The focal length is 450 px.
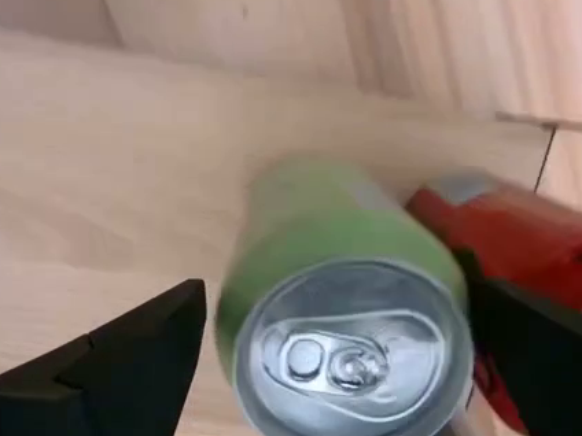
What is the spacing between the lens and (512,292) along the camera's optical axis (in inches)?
3.65

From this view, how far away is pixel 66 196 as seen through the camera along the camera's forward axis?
0.22m

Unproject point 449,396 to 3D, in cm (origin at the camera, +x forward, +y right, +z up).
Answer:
(10.4, 3.8, -4.2)

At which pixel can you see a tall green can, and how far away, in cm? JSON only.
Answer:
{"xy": [343, 327], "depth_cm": 10.0}

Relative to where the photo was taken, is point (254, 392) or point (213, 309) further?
point (213, 309)

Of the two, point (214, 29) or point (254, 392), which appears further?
point (214, 29)

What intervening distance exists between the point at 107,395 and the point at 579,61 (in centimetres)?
29.8

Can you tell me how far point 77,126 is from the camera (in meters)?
0.21

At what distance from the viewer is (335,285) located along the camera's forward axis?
0.10 metres

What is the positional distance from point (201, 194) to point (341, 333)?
5.45 inches

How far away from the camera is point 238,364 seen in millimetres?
100

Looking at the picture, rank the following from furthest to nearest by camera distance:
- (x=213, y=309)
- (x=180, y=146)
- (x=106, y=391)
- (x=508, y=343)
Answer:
(x=213, y=309) > (x=180, y=146) > (x=508, y=343) > (x=106, y=391)

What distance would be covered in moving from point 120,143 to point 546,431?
200mm

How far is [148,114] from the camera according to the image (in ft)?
0.69

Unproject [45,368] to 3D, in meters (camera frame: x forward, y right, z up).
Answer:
(0.064, -0.035, -0.022)

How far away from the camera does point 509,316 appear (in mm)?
91

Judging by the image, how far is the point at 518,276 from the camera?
0.12 meters

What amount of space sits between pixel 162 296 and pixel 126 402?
0.03 m
